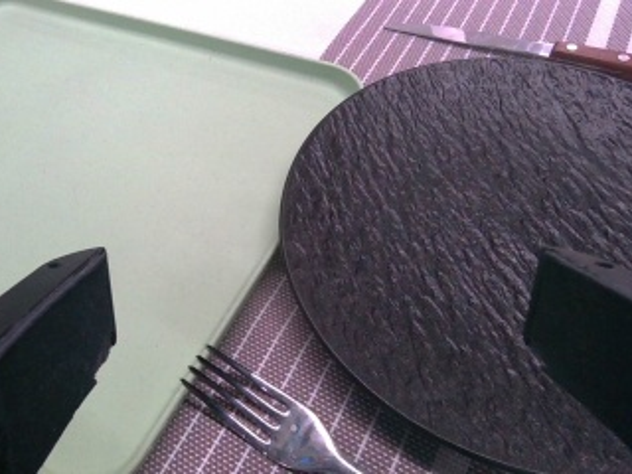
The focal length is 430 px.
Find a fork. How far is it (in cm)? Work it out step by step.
Position in the image: (291, 439)
Edges: (256, 447), (289, 398)
Size in the image = sqrt((289 - 256)^2 + (447 - 398)^2) = 59 px
Real size: about 2.3 cm
Distance from the camera = focal length * real size / size in the image = 430 * 2.3 / 59 = 16.8 cm
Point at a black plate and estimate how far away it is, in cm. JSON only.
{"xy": [482, 160], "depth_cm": 21.5}
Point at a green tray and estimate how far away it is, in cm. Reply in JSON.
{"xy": [76, 129], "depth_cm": 28.2}
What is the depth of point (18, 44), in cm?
34.7
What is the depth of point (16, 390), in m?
0.06
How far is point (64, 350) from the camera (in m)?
0.07
